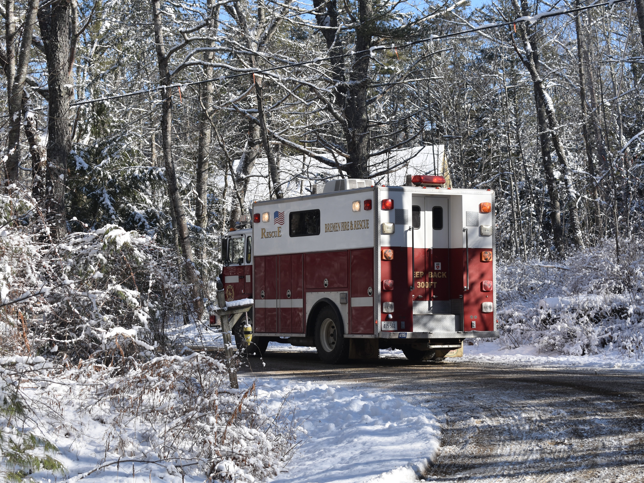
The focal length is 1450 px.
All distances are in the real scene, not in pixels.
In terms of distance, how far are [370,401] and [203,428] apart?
17.2ft

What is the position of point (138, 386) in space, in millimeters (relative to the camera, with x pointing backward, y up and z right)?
(-13608, -1359, -1719)

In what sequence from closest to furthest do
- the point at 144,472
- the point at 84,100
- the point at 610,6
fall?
the point at 144,472 < the point at 84,100 < the point at 610,6

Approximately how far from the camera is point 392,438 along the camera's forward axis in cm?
1391

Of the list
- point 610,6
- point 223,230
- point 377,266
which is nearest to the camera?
point 377,266

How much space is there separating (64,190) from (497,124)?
51807mm

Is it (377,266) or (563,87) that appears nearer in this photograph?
(377,266)

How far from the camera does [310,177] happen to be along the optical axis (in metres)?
48.5

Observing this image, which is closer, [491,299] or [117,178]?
[491,299]

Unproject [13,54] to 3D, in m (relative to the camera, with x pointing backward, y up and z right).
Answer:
(-22.88, 2.94, -4.87)

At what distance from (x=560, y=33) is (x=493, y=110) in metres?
17.1

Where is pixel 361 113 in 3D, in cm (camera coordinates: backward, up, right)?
(-4550, 402, 124)

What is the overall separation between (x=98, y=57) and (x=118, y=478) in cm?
5350

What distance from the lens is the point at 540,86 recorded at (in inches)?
1982

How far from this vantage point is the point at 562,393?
60.5ft

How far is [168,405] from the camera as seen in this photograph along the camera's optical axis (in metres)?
13.6

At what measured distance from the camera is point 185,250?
45923 millimetres

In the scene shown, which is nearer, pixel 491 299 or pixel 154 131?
pixel 491 299

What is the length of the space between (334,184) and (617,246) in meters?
9.48

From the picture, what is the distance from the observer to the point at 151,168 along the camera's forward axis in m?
50.1

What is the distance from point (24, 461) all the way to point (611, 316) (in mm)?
22052

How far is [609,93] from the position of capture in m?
72.2

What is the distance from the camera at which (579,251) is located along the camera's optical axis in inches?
1574
